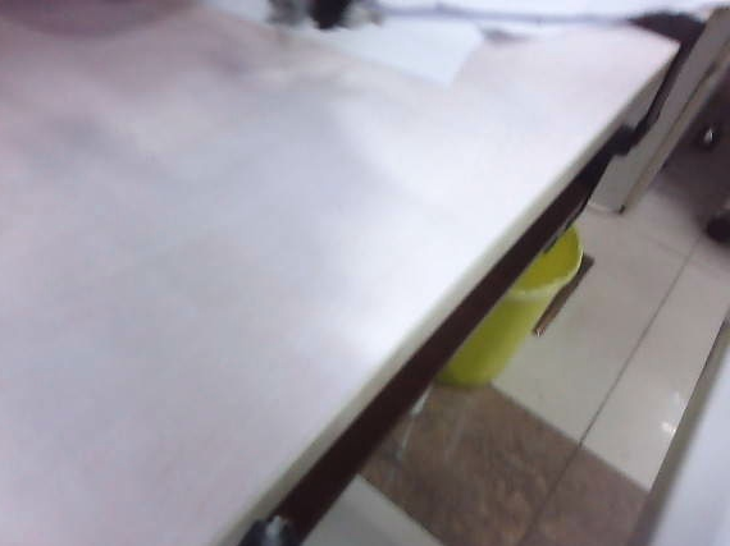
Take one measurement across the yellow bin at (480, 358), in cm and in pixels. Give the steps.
Actual size: about 30.3 cm
Edge pixels: (459, 384), (579, 239)
Size in the image = sqrt((579 - 459)^2 + (384 - 239)^2) = 188 px
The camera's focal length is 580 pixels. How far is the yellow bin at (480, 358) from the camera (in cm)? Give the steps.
Distance = focal length * actual size / size in the image = 580 * 30.3 / 188 = 93.5 cm
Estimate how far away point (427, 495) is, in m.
0.882
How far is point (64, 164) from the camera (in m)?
0.240
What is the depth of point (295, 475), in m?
0.180
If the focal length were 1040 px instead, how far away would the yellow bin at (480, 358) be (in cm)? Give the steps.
Distance = focal length * actual size / size in the image = 1040 * 30.3 / 188 = 167.6 cm
